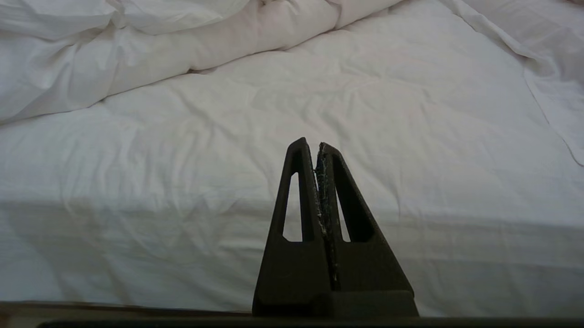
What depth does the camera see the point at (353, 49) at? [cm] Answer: 65.0 centimetres.
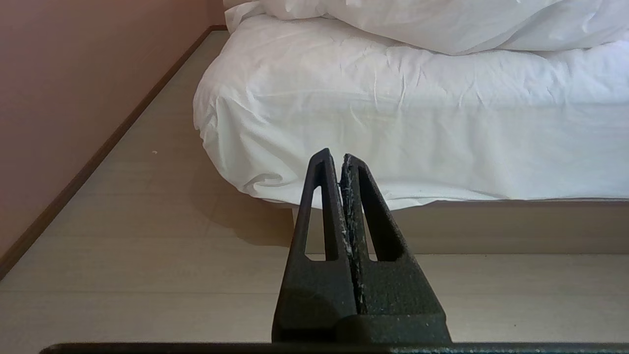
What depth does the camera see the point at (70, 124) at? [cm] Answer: 117.4 centimetres.
